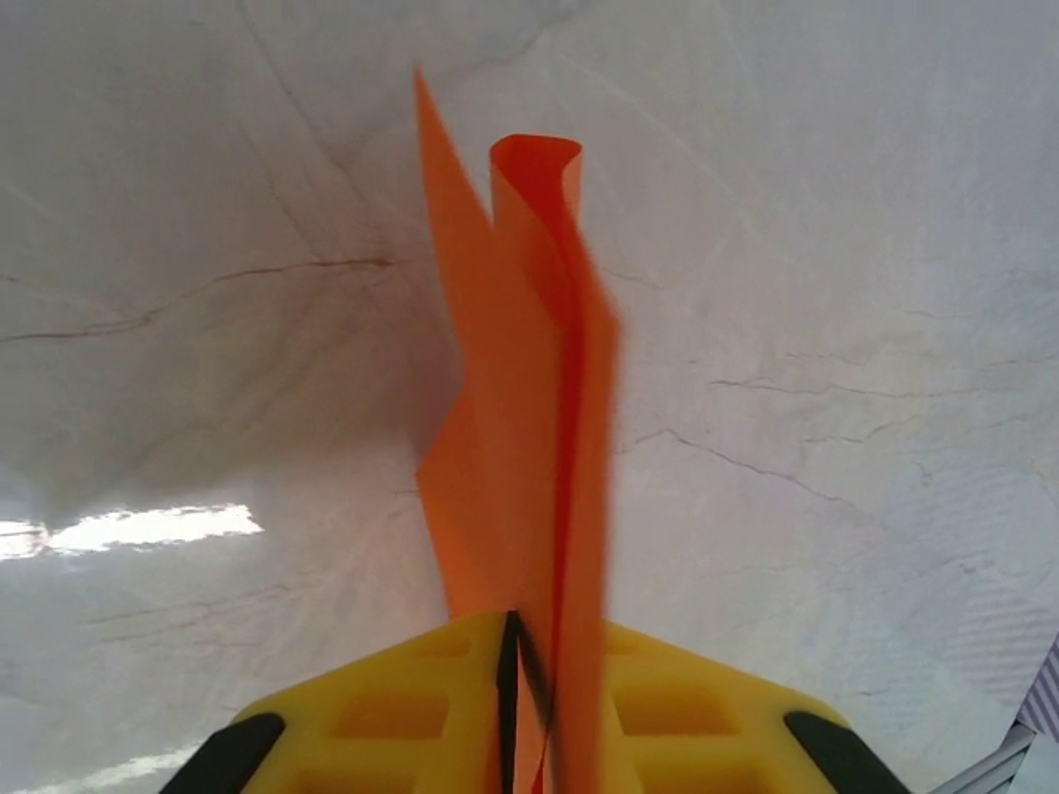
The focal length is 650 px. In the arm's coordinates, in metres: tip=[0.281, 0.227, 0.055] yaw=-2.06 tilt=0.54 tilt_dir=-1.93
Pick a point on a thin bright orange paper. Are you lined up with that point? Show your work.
Thin bright orange paper: at (483, 483)
Going straight down, the gripper lands at: (532, 644)
Error right in the picture ≈ 0.008 m (measured parallel to the ground, though from here the point appears left of the landing spot)
Error up in the picture ≈ 0.009 m
Picture right, in the arm's axes = (cos(yaw), sin(yaw)) = (cos(-2.06), sin(-2.06)) = (-0.470, -0.883)
Picture up, in the arm's axes = (-sin(yaw), cos(yaw)) = (0.883, -0.470)
Move = error right × picture right + error up × picture up = 0.008 × (-0.470, -0.883) + 0.009 × (0.883, -0.470) = (0.004, -0.011) m
New position = tip + move = (0.281, 0.227) + (0.004, -0.011) = (0.285, 0.216) m
Distance to move = √(0.004² + (-0.011)²) = 0.012 m
Lined up (within 0.02 m)? 0.012 < 0.02, so yes
